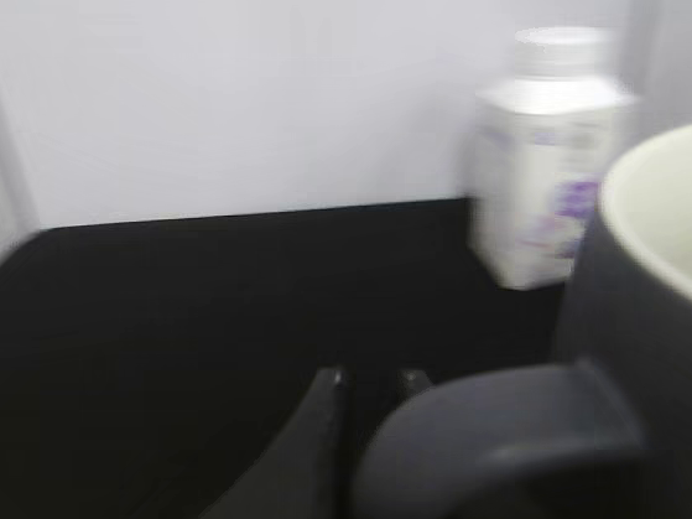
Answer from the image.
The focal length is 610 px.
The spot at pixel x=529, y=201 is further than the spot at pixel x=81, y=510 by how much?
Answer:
roughly 7.0 centimeters
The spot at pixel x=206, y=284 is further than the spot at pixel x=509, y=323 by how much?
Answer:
roughly 5.2 centimeters
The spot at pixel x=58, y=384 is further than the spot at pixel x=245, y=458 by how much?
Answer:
roughly 4.5 centimeters
